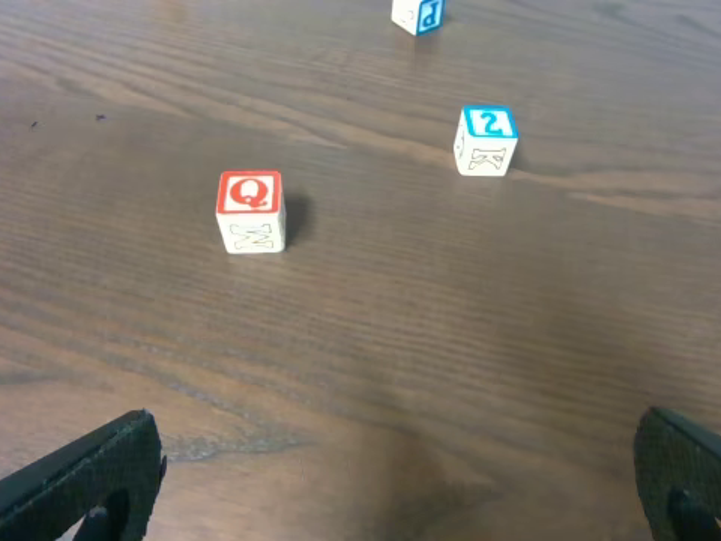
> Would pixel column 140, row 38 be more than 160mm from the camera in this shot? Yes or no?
Yes
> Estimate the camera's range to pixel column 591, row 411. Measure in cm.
Roughly 21.4cm
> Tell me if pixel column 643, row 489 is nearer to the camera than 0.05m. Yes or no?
No
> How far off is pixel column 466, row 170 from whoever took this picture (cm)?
Roughly 29.7cm
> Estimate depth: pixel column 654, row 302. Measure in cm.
Roughly 24.9cm
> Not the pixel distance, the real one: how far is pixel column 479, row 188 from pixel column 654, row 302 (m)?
Roughly 0.116m
